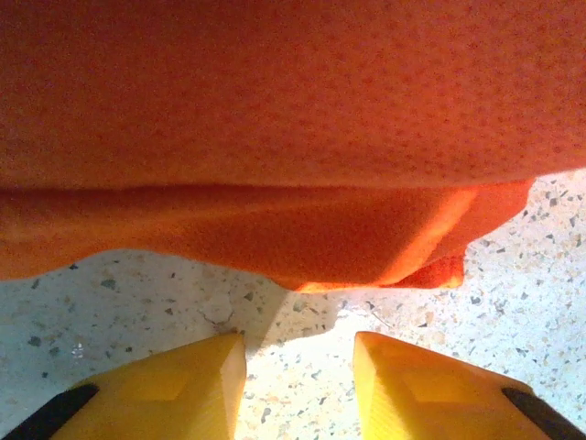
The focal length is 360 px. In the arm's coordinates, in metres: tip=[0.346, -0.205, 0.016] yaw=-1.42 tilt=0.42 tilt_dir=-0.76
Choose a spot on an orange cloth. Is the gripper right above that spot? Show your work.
Orange cloth: pixel (221, 174)
Where the gripper would land: (292, 341)
Gap right in the picture ≈ -0.018 m
Gap up in the picture ≈ 0.047 m
Picture right, in the arm's axes = (cos(yaw), sin(yaw)) = (cos(-1.42), sin(-1.42)) = (0.150, -0.989)
Picture up, in the arm's axes = (-sin(yaw), cos(yaw)) = (0.989, 0.150)
Move = gap right · picture right + gap up · picture up = -0.018 · (0.150, -0.989) + 0.047 · (0.989, 0.150) = (0.044, 0.025) m
New position = tip + move = (0.346, -0.205) + (0.044, 0.025) = (0.390, -0.180) m
Distance to move = √(0.044² + 0.025²) = 0.051 m
Lined up (within 0.02 m)? 0.051 ≥ 0.02, so no
